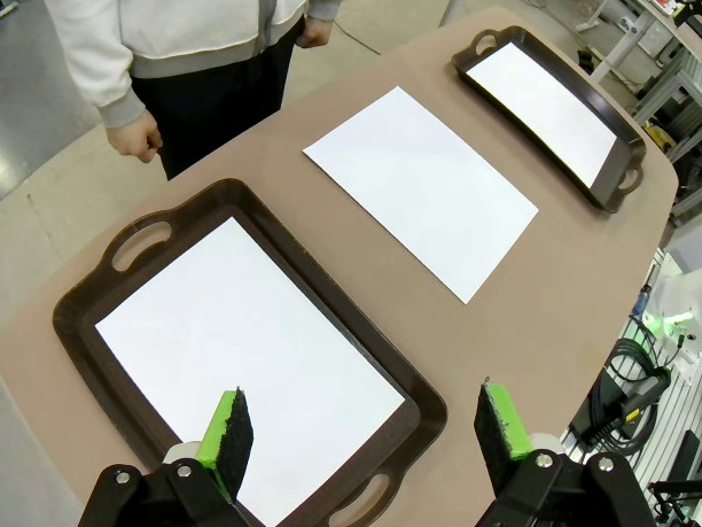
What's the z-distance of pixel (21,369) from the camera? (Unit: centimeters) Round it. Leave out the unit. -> 37
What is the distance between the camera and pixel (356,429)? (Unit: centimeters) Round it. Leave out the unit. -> 43
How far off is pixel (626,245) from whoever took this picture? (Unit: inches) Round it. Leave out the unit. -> 24
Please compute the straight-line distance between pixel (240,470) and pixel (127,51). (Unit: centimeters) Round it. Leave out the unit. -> 55
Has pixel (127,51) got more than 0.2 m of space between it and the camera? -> yes
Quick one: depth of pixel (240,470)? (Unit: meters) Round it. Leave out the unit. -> 0.12
